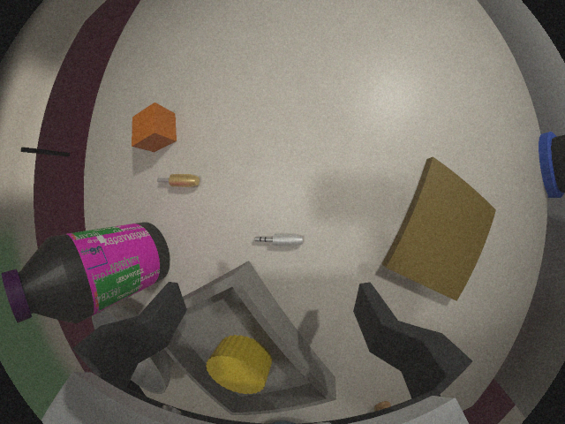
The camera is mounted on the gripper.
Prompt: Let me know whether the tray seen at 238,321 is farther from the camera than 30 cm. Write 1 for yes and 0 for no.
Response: 0

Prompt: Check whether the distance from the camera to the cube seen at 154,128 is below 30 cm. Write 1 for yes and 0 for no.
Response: 1

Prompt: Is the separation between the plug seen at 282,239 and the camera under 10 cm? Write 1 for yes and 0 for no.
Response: 0

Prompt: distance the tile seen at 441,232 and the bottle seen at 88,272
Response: Roughly 23.9 cm.

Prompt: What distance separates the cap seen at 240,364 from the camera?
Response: Approximately 11.9 cm.

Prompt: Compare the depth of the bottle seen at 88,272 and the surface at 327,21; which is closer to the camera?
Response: That's the bottle seen at 88,272.

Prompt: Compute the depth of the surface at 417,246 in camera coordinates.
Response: Depth: 11.7 cm.

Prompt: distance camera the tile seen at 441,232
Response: 11.3 cm.

